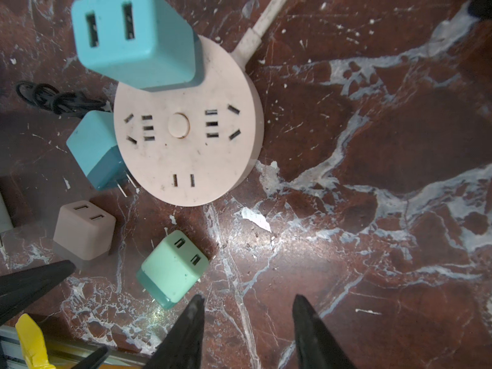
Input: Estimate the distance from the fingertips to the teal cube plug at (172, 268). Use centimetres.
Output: 8.7 cm
